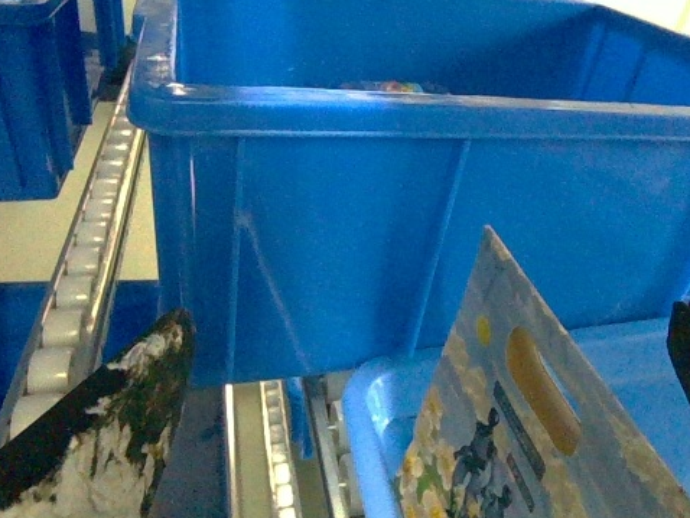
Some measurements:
Distance from the fingertips to the flower gift bag at (526, 442): 11.1 cm.
The side offset from the fingertips to the handle cutout at (529, 370) works out to 3.7 cm to the right.
Aiming the end effector at the handle cutout at (529, 370) requires, in the camera image, a move down.
Looking down the gripper's axis, the fingertips are behind the handle cutout at (529, 370) by 5.7 cm.
